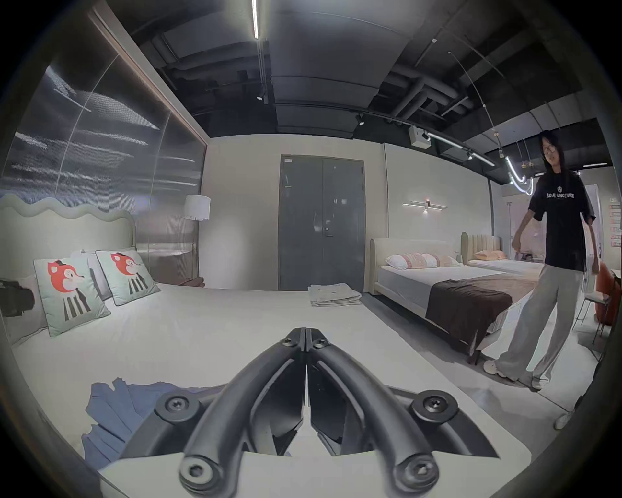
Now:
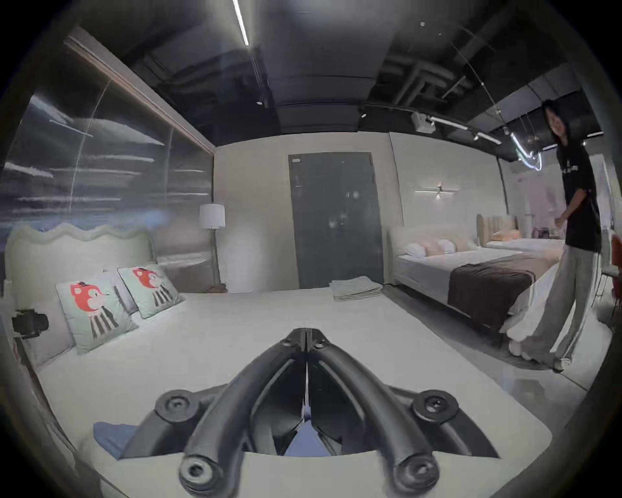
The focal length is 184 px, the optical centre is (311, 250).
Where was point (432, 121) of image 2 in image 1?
[429, 136]
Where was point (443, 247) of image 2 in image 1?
[426, 261]
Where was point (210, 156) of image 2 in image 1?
[203, 146]
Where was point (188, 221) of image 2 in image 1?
[172, 210]
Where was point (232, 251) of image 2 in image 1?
[213, 245]
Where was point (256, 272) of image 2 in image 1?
[236, 269]
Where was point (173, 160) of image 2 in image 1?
[165, 146]
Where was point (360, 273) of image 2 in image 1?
[339, 280]
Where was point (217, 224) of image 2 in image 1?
[202, 216]
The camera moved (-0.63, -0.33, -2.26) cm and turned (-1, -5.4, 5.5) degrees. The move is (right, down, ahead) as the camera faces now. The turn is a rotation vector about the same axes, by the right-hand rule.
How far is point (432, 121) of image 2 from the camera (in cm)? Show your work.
In image 1: (429, 136)
Lens distortion: too large to triangulate
Estimated depth ≈ 201.5 cm
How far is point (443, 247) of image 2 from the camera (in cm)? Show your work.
In image 1: (426, 261)
Lens distortion: too large to triangulate
Estimated depth ≈ 235.6 cm
